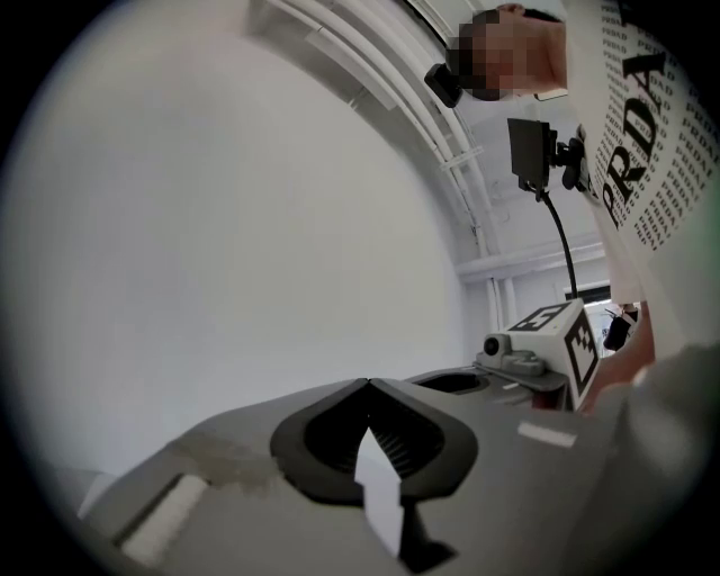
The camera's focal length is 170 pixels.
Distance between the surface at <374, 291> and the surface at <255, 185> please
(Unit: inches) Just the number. 24.6
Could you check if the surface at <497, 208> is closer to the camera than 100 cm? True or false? false
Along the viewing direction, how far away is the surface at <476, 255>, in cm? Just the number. 199.0
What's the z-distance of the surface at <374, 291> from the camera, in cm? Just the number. 77.5
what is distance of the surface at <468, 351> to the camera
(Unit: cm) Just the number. 186.9
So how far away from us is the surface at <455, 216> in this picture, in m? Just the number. 2.266
